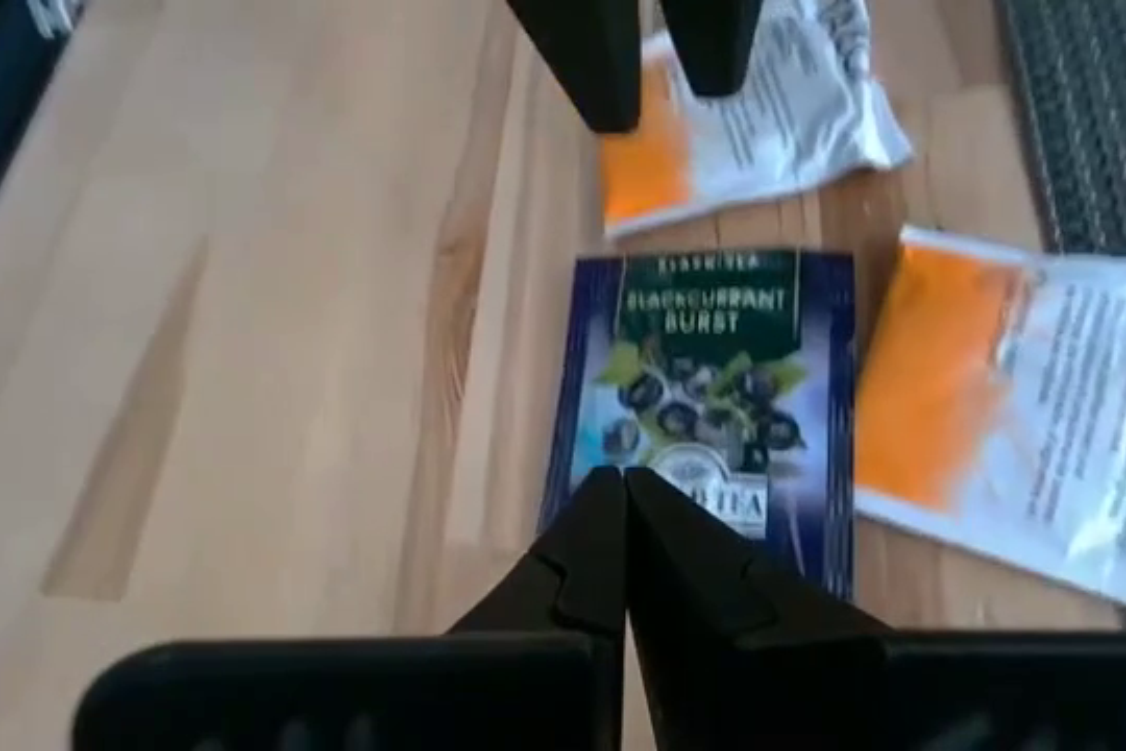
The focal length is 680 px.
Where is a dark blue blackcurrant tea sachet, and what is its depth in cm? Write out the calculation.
Location: (705, 391)
Endpoints: (561, 383), (852, 425)
Apparent span = √((852 − 561)² + (425 − 383)²) = 294 px
Actual span ≈ 6.5 cm
Depth = focal length × actual span / apparent span = 680 × 6.5 / 294 = 15.0 cm
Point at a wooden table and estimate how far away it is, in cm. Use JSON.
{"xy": [265, 313], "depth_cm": 20.6}
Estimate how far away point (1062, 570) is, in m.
0.117
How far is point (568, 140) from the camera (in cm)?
19.5
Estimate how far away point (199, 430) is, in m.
0.197
